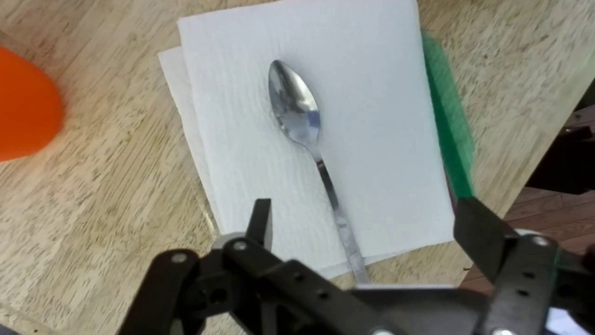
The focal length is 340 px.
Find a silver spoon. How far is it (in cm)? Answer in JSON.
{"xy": [292, 98], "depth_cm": 20.9}
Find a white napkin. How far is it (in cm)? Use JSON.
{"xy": [347, 41], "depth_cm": 21.1}
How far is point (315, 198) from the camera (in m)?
0.21
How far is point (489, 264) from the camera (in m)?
0.13
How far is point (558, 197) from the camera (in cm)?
115.8
